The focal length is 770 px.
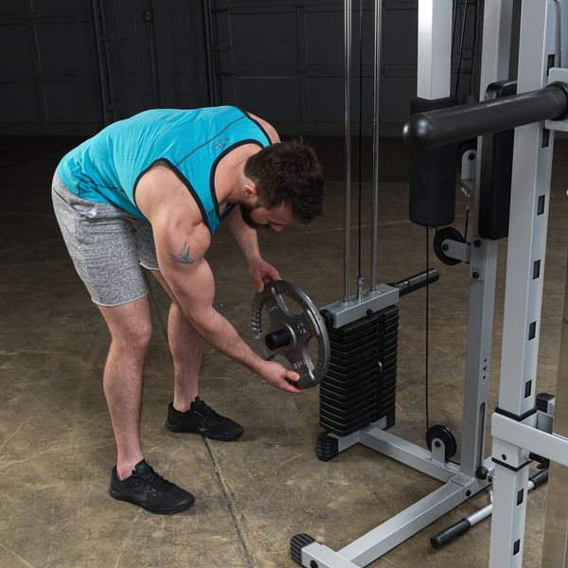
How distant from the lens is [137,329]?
2.16 meters

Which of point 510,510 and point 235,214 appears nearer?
point 510,510

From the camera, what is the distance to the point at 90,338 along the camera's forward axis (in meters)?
3.44

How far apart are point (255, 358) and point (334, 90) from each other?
18.9ft

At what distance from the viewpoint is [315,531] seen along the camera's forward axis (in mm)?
2168

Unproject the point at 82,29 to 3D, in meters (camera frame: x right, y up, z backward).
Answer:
(-2.02, 2.55, -7.70)

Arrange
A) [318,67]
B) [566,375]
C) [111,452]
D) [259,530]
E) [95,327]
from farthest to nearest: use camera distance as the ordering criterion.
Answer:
[318,67]
[95,327]
[111,452]
[259,530]
[566,375]

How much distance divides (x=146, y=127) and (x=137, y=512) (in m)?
1.13

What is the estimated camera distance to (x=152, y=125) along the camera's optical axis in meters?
1.98

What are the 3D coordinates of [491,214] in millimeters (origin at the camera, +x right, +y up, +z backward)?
(502, 168, -1852)

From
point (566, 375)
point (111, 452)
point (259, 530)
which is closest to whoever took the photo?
point (566, 375)

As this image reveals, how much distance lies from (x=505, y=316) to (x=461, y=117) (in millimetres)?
487

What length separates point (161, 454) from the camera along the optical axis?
8.40 ft

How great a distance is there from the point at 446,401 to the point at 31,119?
661cm

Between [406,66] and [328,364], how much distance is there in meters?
5.55

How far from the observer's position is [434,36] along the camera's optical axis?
1.60 metres

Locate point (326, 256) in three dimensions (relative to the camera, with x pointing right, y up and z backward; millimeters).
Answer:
(241, 160, -4391)

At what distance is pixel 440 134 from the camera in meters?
0.91

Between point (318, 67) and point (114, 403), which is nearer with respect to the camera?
point (114, 403)

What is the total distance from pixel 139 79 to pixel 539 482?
6424 mm

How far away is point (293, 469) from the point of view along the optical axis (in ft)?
8.04

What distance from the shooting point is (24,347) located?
3361 millimetres

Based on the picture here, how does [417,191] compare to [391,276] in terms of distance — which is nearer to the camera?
[417,191]
